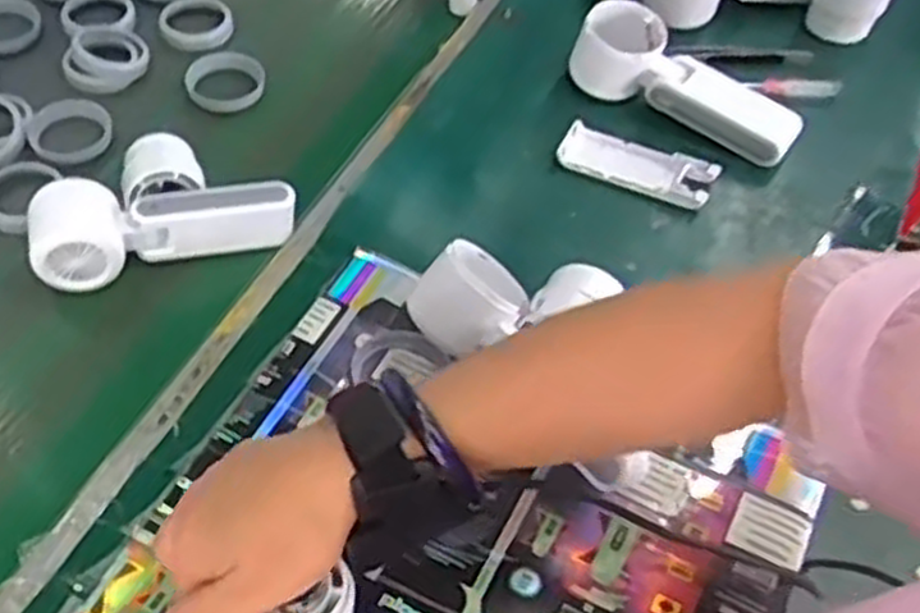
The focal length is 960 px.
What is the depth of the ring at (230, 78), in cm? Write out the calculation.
Edge pixels: (183, 81), (266, 81)
True size: about 6.4 cm
Size in the image = 266 - 183 = 83 px
Depth = focal length * true size / size in the image = 960 * 6.4 / 83 = 74.0 cm
